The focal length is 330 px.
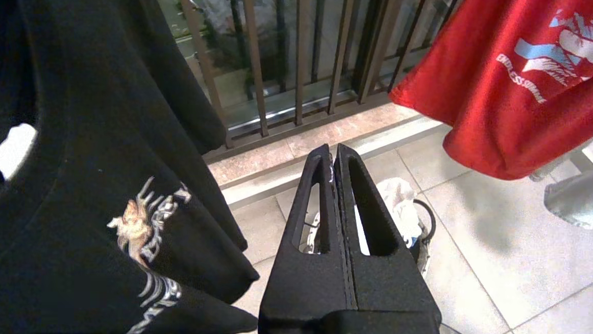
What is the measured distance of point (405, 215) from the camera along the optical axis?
98.6 centimetres

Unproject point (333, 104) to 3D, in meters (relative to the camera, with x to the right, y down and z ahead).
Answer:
(0.132, -0.219, 1.164)

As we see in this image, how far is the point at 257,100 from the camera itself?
105.7 cm

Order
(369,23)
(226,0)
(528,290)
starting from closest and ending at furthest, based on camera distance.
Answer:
(226,0)
(369,23)
(528,290)

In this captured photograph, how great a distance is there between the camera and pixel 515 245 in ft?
4.30

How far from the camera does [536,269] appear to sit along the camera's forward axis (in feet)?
4.19

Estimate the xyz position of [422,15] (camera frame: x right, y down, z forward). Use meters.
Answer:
(0.381, -0.457, 0.985)

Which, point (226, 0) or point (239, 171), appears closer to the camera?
point (226, 0)

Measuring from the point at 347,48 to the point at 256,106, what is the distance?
0.34m

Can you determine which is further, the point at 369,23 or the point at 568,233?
the point at 568,233

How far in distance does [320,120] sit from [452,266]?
767 mm

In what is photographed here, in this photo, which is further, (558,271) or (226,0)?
(558,271)

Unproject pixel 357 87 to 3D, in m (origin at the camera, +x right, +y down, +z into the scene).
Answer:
(0.225, -0.291, 1.196)

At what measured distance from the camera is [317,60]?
1008 millimetres

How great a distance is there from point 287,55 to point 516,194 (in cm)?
116.8

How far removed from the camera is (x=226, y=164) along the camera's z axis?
1.15 meters

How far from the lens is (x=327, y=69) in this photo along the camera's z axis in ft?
3.48

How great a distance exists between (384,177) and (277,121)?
53.3cm

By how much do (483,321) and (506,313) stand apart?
0.10 meters

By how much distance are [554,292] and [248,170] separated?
4.142 ft

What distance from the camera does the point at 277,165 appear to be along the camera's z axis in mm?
1163

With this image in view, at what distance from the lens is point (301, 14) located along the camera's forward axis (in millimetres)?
803

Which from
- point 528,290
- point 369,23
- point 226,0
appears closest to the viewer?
point 226,0
